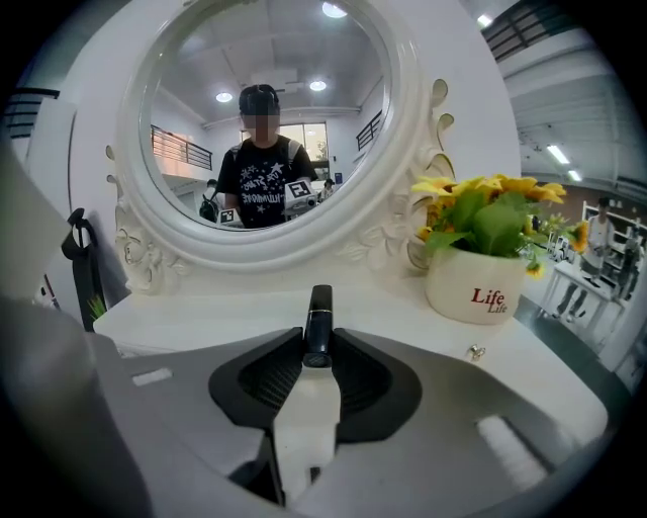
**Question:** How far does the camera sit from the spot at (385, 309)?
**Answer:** 17.6 cm

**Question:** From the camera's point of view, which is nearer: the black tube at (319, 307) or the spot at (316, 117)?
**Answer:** The black tube at (319, 307)

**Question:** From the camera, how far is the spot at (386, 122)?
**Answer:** 16.0 cm

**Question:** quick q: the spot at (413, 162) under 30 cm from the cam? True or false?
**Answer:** True

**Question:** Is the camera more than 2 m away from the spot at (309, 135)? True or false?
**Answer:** True

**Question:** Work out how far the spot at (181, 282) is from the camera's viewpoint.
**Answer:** 20.6 cm

